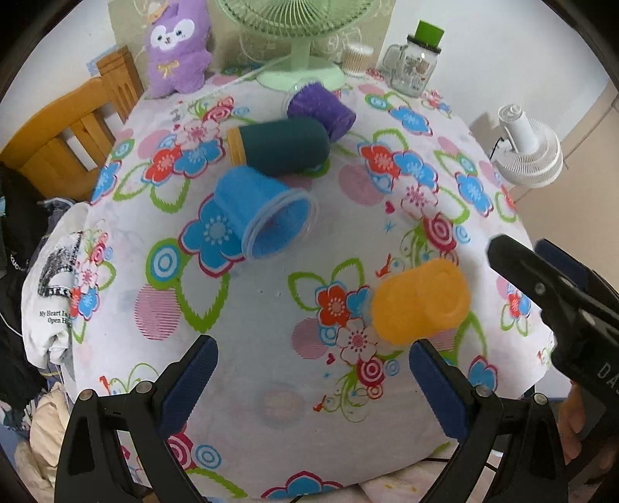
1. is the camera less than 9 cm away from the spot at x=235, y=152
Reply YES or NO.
NO
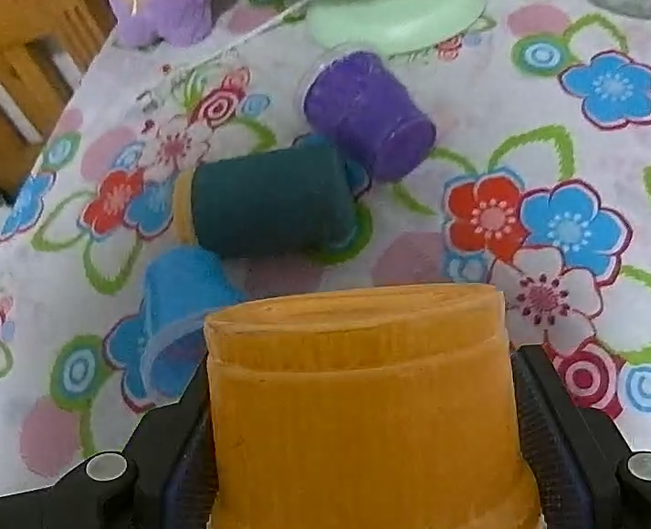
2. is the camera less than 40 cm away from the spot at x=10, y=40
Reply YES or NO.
NO
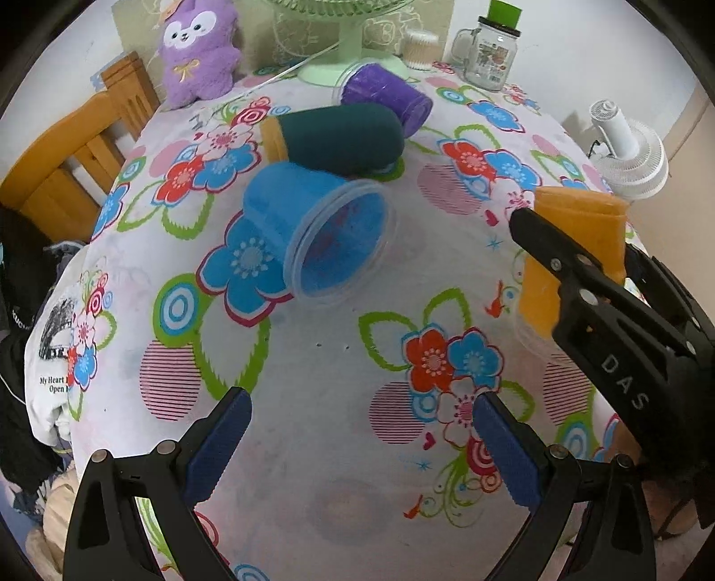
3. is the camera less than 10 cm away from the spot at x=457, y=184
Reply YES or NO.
NO
